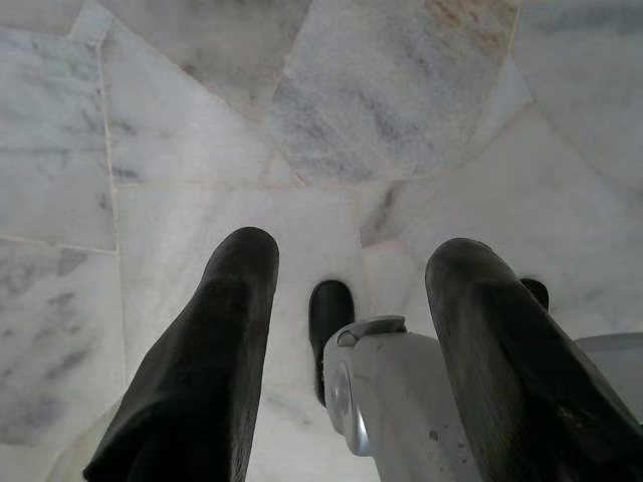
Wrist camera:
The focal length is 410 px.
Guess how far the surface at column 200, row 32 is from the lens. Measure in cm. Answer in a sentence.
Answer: In camera coordinates, the surface at column 200, row 32 has a depth of 63 centimeters.
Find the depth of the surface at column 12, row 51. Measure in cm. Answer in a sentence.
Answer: The z-distance from the camera to the surface at column 12, row 51 is 62 centimeters.
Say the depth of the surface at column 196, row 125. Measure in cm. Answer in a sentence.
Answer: The depth of the surface at column 196, row 125 is 63 centimeters.
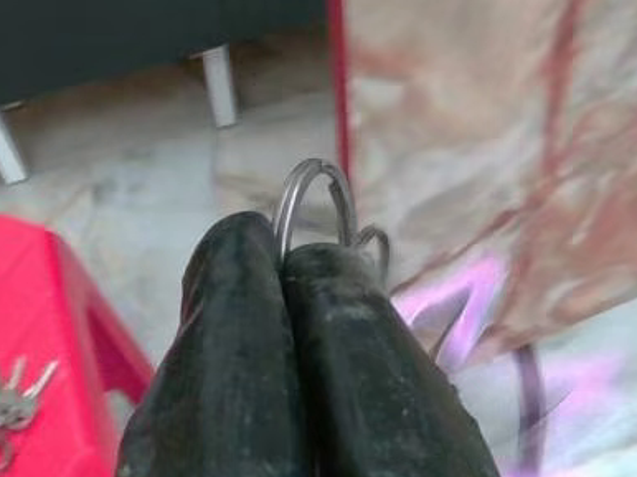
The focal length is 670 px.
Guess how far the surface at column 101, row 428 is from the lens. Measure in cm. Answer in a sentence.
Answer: In camera coordinates, the surface at column 101, row 428 has a depth of 39 centimeters.
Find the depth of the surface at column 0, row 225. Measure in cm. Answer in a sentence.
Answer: The z-distance from the camera to the surface at column 0, row 225 is 48 centimeters.
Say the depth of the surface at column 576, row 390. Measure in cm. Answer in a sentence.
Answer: The depth of the surface at column 576, row 390 is 86 centimeters.
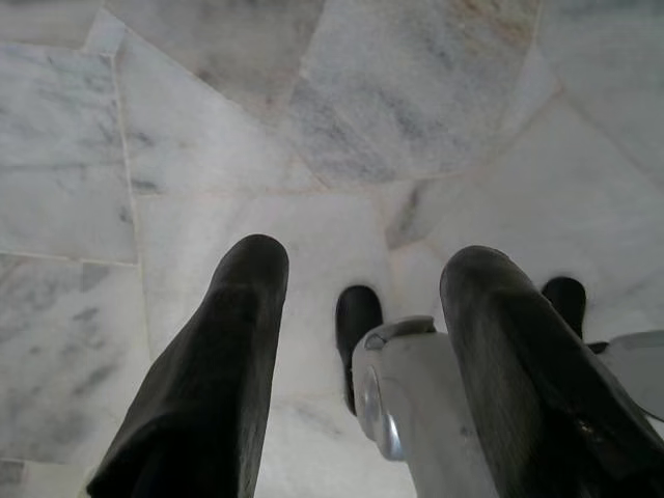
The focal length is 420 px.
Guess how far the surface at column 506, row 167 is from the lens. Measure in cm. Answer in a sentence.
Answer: In camera coordinates, the surface at column 506, row 167 has a depth of 64 centimeters.
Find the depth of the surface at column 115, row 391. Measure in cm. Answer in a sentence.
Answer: The z-distance from the camera to the surface at column 115, row 391 is 65 centimeters.
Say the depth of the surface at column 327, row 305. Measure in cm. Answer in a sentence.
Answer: The depth of the surface at column 327, row 305 is 65 centimeters.
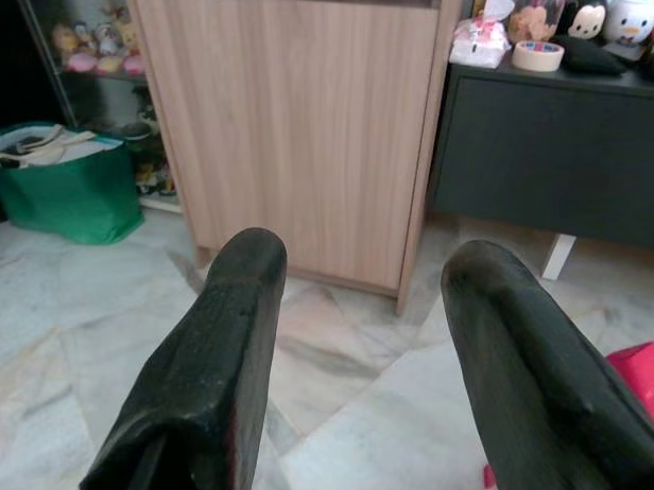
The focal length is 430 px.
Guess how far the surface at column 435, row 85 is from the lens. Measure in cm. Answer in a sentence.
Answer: In camera coordinates, the surface at column 435, row 85 has a depth of 71 centimeters.
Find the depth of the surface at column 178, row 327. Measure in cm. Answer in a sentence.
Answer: The z-distance from the camera to the surface at column 178, row 327 is 7 centimeters.
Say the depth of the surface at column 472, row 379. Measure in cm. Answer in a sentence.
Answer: The depth of the surface at column 472, row 379 is 9 centimeters.
